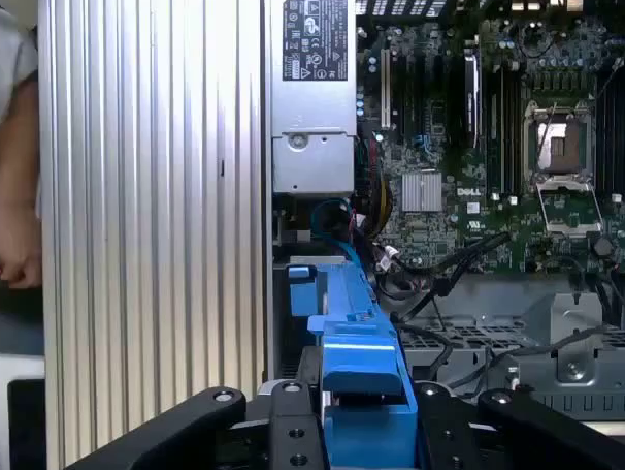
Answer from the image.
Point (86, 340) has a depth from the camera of 19 inches.
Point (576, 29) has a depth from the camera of 18 inches.
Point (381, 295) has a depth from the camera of 18 inches.
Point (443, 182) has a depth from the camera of 18 inches.
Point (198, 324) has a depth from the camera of 19 inches.
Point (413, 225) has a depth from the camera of 18 inches.
